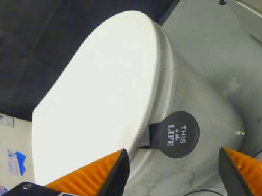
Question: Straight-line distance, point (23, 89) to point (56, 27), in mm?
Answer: 454

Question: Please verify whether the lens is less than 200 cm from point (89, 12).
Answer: yep

